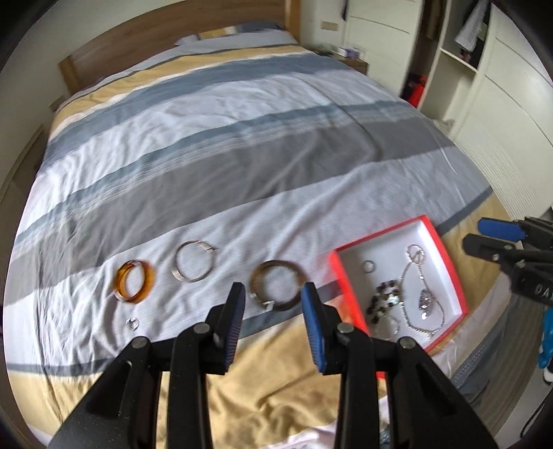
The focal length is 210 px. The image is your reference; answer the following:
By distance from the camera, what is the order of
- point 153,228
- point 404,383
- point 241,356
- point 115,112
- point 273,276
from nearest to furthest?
1. point 404,383
2. point 241,356
3. point 273,276
4. point 153,228
5. point 115,112

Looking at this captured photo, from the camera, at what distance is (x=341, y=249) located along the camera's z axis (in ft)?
0.96

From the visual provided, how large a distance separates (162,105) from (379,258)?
31.45 inches

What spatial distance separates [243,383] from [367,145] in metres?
0.52

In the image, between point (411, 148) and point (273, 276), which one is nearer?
point (273, 276)

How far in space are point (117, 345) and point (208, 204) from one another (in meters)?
0.30

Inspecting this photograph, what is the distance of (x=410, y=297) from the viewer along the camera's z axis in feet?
0.93

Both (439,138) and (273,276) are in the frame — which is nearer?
(273,276)

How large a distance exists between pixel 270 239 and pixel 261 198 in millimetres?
81

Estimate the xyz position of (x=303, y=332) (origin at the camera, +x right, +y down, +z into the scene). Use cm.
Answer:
(4.1, 13.5, 26.1)

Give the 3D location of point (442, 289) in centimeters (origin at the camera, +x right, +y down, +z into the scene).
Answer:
(30.8, 10.5, 28.5)

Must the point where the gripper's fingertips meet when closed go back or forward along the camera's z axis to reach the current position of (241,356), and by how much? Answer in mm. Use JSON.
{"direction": "forward", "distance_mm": 114}

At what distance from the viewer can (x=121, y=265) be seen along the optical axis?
0.30m

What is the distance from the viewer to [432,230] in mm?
302

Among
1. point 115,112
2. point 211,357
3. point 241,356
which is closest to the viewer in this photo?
point 211,357

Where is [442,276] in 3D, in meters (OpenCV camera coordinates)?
(0.309, 0.081, 0.293)

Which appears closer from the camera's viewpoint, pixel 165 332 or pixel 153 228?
pixel 165 332

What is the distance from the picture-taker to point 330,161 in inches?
16.13

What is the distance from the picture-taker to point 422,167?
41.1cm

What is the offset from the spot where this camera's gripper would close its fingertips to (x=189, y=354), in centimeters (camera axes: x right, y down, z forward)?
(-2.9, 0.8, -6.9)

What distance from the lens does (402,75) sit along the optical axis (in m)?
1.00

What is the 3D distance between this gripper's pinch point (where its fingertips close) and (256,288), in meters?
0.17

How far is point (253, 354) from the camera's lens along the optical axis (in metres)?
0.24

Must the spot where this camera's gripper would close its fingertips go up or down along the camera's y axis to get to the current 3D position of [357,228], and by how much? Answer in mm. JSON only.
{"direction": "up", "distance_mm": 42}

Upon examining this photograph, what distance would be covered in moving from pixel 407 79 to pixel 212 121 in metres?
1.54

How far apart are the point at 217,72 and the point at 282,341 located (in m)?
1.01

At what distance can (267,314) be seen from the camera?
0.27 meters
